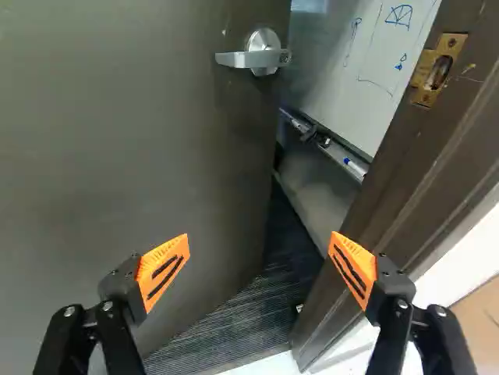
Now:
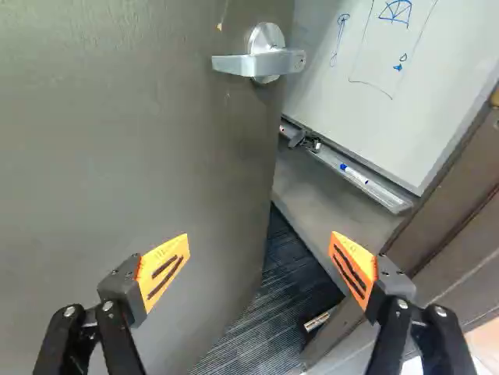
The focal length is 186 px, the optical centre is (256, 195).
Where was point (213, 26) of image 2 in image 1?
[218, 31]
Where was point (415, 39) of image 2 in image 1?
[413, 41]
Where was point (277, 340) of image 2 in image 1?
[271, 317]
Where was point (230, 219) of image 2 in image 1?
[230, 189]
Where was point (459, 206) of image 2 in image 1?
[390, 172]
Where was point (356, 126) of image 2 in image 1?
[361, 122]
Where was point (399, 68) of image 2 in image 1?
[399, 67]
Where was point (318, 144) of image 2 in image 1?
[328, 139]
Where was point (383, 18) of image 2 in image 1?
[388, 21]
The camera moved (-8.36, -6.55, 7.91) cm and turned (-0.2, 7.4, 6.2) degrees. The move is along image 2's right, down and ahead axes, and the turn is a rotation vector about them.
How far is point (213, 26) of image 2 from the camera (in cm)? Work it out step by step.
Same point in image 1: (218, 31)
Lens distortion: small
Corrected for the turn = (218, 31) rotated by (0.2, -7.4, -6.2) degrees = (173, 29)
Parallax in x = 173 − 213 = -40 px
Pixels from centre = 173 − 256 = -83 px
Depth = (focal length × move right − pixels from centre × move ahead) ÷ parallax = (186 × (-8.36) − (-83) × 7.91) ÷ (-40) = (-1554.96 − (-656.53)) ÷ (-40) = -898.43 ÷ (-40) = 22.5 cm
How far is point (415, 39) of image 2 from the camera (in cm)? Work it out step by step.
Same point in image 1: (413, 41)
Lens distortion: too large to triangulate
Depth ≈ 43.7 cm
